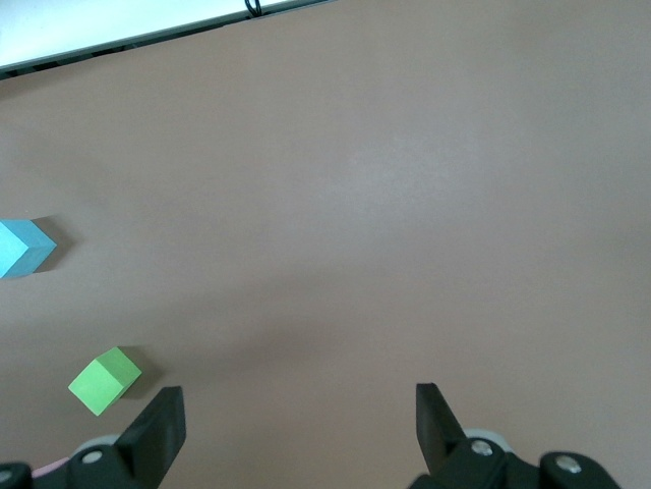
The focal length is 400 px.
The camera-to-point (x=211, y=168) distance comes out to 608 millimeters.
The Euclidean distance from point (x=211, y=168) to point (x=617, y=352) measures 695 millimeters.
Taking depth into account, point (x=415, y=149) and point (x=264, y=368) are 412 millimeters apart.
